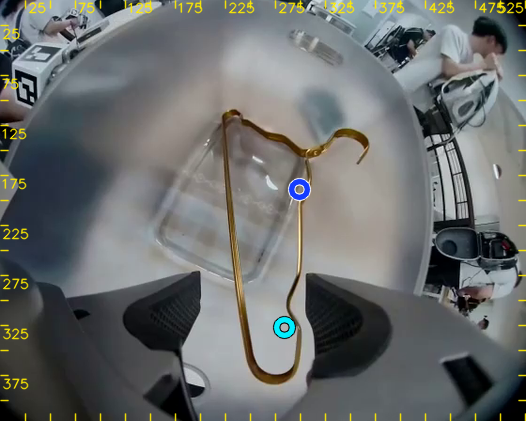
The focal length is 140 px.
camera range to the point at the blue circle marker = 30.6 centimeters
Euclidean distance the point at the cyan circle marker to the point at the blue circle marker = 30.8 centimeters
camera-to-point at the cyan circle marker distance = 26.7 centimeters
